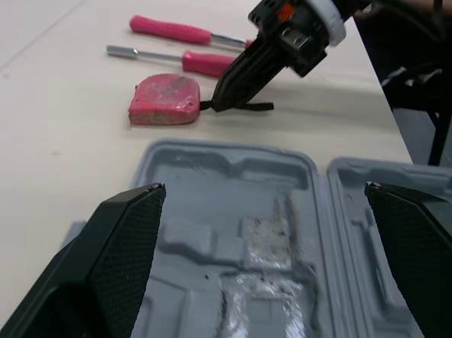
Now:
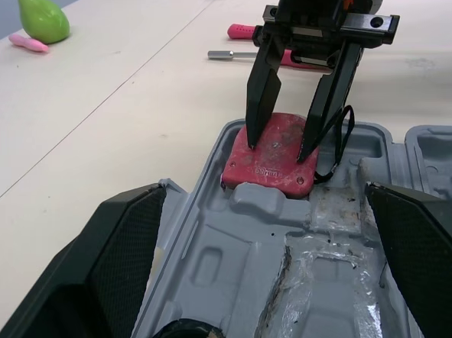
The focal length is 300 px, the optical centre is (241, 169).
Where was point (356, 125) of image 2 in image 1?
[283, 154]
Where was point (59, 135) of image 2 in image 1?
out of view
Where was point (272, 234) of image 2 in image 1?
[206, 277]
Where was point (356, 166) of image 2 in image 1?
[285, 196]
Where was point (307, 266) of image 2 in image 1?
[242, 308]
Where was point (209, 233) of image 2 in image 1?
hidden
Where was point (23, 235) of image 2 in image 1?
out of view
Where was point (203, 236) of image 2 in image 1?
hidden
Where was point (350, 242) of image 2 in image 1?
[282, 279]
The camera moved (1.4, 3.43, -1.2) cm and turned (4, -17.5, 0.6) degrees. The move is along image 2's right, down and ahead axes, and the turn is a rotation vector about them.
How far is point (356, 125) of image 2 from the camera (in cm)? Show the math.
In image 1: (283, 154)
Lens distortion: small
Without the rotation = (283, 154) rotated by (-4, 17.5, -0.6) degrees = (384, 174)
Parallax in y = 174 - 125 = 49 px
Pixels from centre = 174 - 169 = 5 px
Depth = (focal length * move down - pixels from centre * move ahead) / parallax = (300 * 3.43 - 5 * (-1.2)) / 49 = (1029 - (-6)) / 49 = 1035 / 49 = 21.1 cm
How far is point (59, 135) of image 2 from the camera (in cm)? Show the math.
In image 1: out of view, so can't triangulate
Estimated depth: about 32.3 cm
